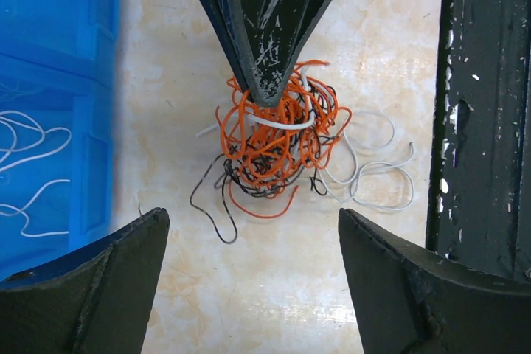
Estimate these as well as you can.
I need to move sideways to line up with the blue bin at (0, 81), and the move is 16.0 cm left.
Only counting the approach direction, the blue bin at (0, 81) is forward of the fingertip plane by 9.3 cm.
